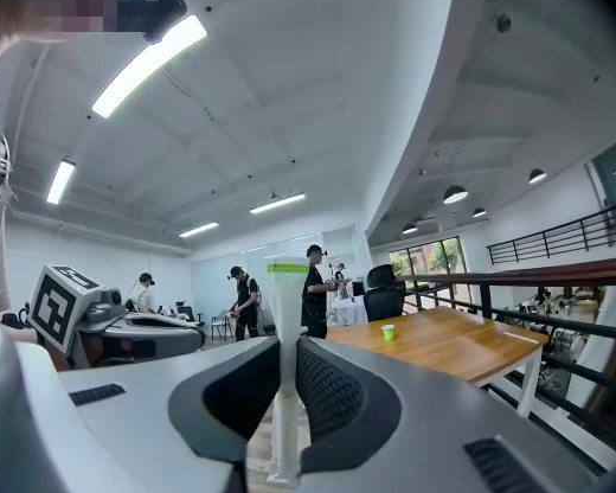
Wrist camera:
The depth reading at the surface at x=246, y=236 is 504 cm.
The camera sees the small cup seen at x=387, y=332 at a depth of 97 cm.
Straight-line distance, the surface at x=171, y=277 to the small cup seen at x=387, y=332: 603 cm.
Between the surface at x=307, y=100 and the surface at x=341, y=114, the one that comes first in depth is the surface at x=307, y=100.
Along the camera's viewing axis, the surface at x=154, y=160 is 259 cm out.
